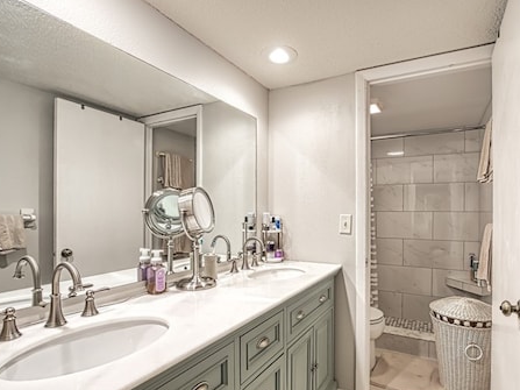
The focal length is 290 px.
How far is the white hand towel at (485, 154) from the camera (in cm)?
174.6
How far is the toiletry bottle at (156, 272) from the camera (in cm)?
125.3
